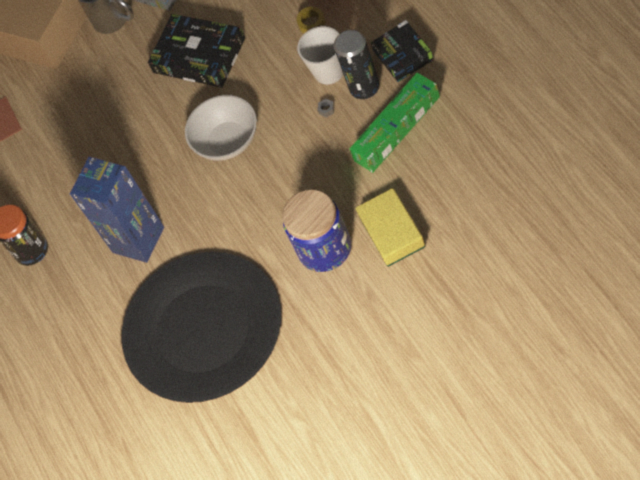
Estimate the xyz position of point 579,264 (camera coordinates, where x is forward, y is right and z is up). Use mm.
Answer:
(2278, 396, -37)

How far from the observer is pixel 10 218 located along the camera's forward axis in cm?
241.2

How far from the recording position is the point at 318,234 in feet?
7.436

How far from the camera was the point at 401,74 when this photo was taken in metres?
2.496

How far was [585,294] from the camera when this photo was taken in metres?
2.253

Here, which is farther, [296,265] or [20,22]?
[20,22]

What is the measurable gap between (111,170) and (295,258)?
12.84 inches

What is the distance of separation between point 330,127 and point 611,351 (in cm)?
61.7

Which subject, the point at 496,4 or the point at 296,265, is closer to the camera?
the point at 296,265

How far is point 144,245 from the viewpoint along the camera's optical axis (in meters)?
2.423

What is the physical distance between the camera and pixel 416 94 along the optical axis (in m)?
2.438

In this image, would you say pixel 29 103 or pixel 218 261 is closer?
pixel 218 261

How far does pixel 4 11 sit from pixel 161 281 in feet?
2.025

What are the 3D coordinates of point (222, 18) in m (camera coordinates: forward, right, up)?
(2.655, -0.173, 0.394)

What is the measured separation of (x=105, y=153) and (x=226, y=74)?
24.9 centimetres

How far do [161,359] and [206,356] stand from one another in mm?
73

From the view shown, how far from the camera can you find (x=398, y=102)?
2.438 metres

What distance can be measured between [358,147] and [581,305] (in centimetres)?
44.7

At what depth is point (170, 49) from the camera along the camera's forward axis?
2.603m

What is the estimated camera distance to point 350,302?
2.333 meters

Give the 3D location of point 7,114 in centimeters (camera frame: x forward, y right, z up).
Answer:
(265.5, -55.6, 22.3)
